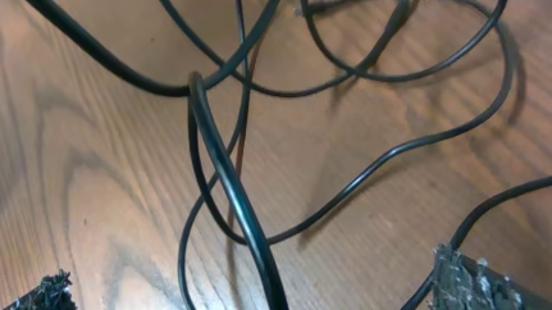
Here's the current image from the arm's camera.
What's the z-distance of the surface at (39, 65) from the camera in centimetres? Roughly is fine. Looks like 42cm.
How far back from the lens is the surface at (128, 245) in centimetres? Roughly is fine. I'd estimate 31cm.
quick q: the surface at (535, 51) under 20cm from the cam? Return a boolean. false
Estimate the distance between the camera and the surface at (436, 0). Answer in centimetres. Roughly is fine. Roughly 31cm from the viewpoint.
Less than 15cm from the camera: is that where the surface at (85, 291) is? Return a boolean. false
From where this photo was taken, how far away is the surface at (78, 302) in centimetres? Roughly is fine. Looks like 30cm.
